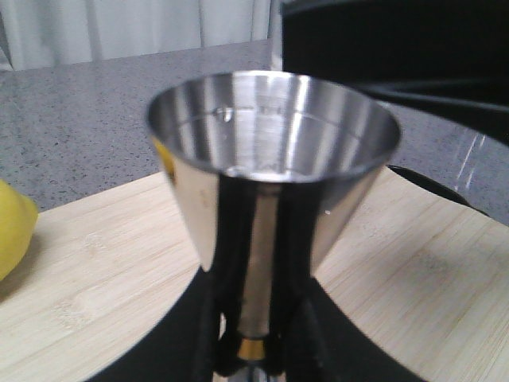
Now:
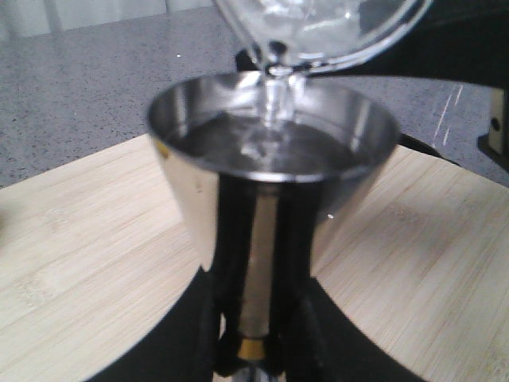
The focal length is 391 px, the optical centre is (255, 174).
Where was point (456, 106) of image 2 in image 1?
[483, 154]
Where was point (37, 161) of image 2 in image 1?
[77, 186]
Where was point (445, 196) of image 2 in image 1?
[474, 246]
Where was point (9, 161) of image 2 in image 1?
[51, 184]
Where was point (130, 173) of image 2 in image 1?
[165, 203]
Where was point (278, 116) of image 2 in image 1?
moved
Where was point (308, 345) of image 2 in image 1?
on the gripper
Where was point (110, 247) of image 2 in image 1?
[145, 276]
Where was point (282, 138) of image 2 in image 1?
moved
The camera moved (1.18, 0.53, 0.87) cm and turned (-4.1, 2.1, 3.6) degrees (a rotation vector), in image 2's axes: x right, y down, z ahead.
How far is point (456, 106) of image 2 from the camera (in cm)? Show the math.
Same point in image 1: (483, 154)
Lens distortion: small
Corrected for the turn = (483, 154) rotated by (4.1, -2.1, -3.6) degrees = (463, 113)
Disparity in x = 463 - 456 = 7 px, too small to triangulate
Depth by eye: about 43.9 cm
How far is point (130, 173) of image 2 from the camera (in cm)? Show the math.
Same point in image 1: (165, 203)
Lens distortion: small
Corrected for the turn = (165, 203) rotated by (4.1, -2.1, -3.6) degrees = (151, 181)
Disparity in x = 151 - 130 = 21 px
Pixels from centre = 151 - 255 = -104 px
Depth = (focal length * move right - pixels from centre * move ahead) / disparity = (391 * 1.18 - (-104) * 0.87) / 21 = (461.38 - (-90.48)) / 21 = 551.86 / 21 = 26.3 cm
